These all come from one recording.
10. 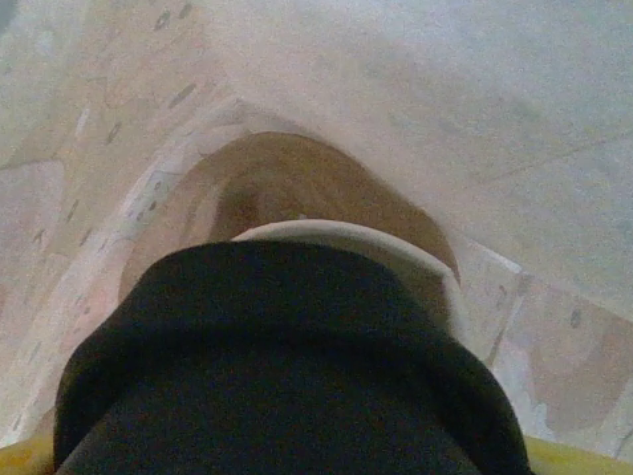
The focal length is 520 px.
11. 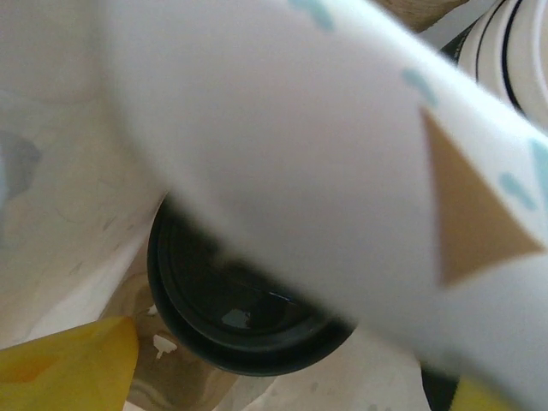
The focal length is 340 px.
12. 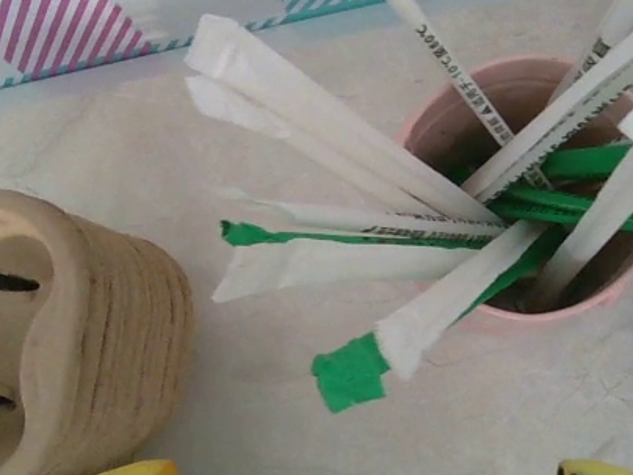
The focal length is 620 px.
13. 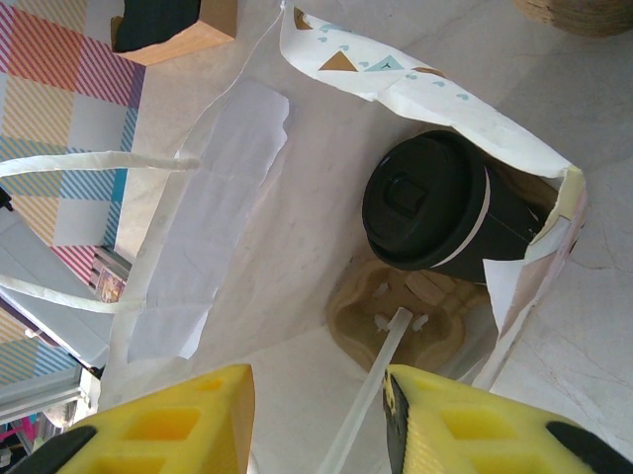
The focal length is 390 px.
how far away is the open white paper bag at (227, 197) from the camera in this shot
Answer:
7.2 inches
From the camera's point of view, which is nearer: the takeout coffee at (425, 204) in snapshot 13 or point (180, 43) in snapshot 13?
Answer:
The takeout coffee at (425, 204) in snapshot 13
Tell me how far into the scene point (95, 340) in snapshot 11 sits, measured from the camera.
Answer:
3.0 inches
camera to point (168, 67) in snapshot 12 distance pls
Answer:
15.4 inches
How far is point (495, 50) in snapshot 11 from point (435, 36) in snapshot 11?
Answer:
5.4 inches
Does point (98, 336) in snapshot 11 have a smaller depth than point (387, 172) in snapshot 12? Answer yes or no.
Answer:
Yes
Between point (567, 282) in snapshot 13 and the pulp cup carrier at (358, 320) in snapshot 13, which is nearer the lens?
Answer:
Point (567, 282) in snapshot 13
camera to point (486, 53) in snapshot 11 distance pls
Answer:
6.0 inches
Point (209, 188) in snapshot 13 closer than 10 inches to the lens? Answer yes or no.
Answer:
Yes
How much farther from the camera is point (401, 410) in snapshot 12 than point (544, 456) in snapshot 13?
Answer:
10.1 inches
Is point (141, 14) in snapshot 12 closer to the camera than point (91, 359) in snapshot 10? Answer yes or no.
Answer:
No
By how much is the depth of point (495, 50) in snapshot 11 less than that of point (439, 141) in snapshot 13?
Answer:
3.2 inches
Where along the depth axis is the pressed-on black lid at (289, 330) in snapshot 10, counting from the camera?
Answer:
3.0 inches
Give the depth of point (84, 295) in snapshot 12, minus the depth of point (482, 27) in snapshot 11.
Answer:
1.9 inches
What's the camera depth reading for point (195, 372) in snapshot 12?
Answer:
13.2 inches
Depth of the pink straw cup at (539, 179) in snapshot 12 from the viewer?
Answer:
9.6 inches
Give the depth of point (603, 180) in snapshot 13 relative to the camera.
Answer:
11.3 inches
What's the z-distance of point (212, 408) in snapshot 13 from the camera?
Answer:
2.7 inches
